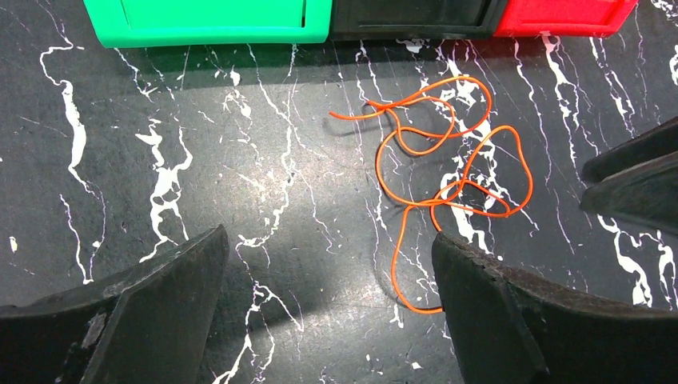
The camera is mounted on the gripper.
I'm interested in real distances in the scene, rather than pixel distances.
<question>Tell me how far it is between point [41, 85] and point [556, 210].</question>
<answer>A straight line from point [41, 85] to point [556, 210] would be 35.5 centimetres long.</answer>
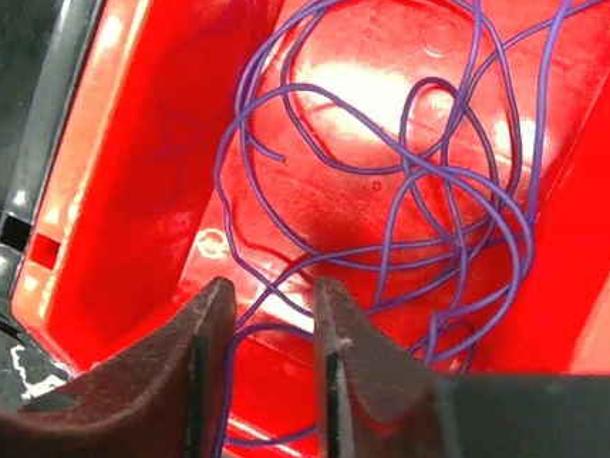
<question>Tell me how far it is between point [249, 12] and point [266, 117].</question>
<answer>A straight line from point [249, 12] to point [266, 117] would be 3.8 centimetres long.</answer>
